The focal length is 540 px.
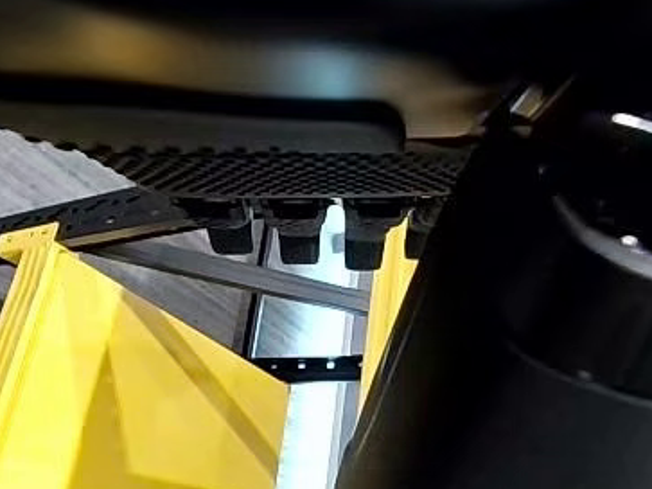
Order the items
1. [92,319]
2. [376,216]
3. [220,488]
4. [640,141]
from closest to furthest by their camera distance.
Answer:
[640,141] < [376,216] < [92,319] < [220,488]

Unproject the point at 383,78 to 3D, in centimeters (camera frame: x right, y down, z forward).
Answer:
(0.6, -1.7, 5.7)

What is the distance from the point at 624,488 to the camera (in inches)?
2.19

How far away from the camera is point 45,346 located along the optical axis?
47.3cm

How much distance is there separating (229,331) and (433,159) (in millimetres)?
909

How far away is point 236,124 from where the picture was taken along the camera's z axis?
2.59 inches

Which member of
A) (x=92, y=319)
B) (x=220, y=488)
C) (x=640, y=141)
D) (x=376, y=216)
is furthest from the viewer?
(x=220, y=488)

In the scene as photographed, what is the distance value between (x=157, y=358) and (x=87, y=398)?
0.095 m

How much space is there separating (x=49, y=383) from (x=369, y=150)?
1.607ft

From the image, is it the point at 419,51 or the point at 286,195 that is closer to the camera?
the point at 419,51

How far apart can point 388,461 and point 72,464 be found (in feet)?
1.650

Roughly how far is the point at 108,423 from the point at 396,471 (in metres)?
0.525

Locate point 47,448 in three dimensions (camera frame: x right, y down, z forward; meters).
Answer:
(-0.240, 0.176, 0.457)

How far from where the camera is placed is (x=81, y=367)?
0.500 m

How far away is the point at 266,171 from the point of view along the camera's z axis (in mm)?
91

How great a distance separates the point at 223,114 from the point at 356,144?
0.053ft

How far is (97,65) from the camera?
5.9 centimetres

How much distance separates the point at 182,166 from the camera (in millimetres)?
90

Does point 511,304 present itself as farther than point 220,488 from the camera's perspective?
No

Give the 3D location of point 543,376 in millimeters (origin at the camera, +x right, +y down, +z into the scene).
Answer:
(22, 13, 53)

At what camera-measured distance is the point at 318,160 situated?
0.084 m

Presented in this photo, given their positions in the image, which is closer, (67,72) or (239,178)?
(67,72)

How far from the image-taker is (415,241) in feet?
0.534
